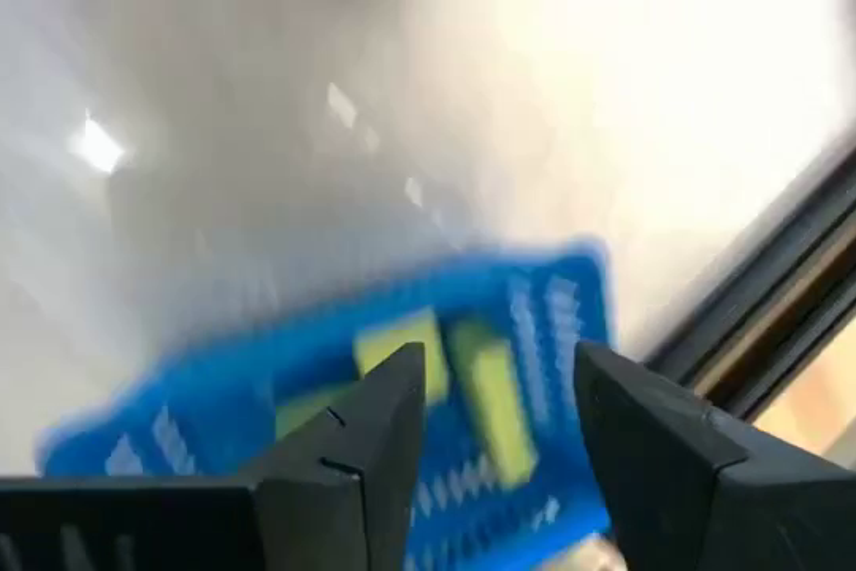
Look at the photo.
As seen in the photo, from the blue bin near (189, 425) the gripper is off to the right.
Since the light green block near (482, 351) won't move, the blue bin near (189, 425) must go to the right in the image to meet it.
